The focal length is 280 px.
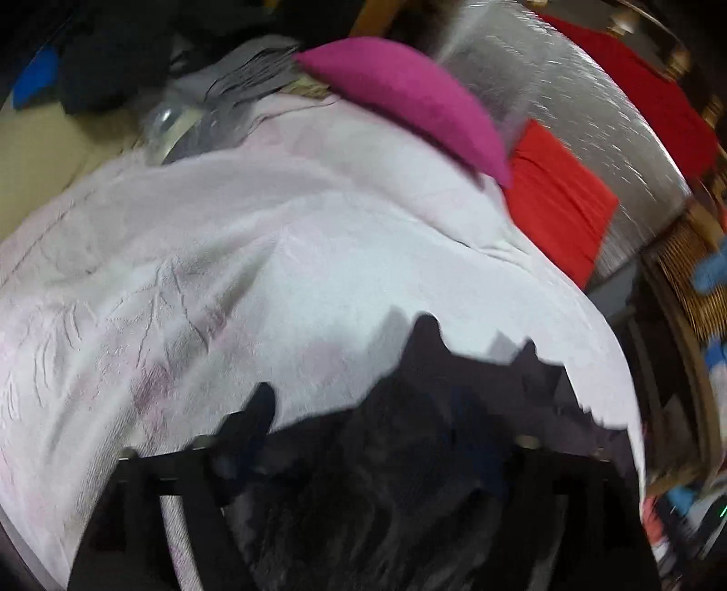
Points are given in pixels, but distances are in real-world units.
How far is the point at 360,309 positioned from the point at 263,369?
0.10 metres

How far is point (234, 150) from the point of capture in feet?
1.11

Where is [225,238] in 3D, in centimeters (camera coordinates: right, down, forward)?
(-12.4, -6.5, 22.5)

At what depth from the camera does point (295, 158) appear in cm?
38.2

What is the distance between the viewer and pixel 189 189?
0.842 feet

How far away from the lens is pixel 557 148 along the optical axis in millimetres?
556

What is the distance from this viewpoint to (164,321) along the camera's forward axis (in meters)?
0.17

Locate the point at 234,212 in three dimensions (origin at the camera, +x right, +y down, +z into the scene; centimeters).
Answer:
(-13.3, -10.2, 25.5)

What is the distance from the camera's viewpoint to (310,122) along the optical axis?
1.191 ft

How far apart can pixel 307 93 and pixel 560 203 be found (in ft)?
2.20

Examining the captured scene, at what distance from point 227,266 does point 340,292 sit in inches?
3.95

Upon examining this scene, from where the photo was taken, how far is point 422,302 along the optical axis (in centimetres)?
28.8

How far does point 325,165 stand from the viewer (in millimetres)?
388

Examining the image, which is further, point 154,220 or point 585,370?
point 585,370

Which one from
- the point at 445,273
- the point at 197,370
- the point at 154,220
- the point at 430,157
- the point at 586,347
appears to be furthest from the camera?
the point at 586,347

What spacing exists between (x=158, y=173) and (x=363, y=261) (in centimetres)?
29.0

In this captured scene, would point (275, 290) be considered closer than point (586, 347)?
Yes

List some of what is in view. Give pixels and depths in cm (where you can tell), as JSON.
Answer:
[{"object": "dark grey garment", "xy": [455, 387]}, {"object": "white embossed bedspread", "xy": [273, 273], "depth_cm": 22.3}]
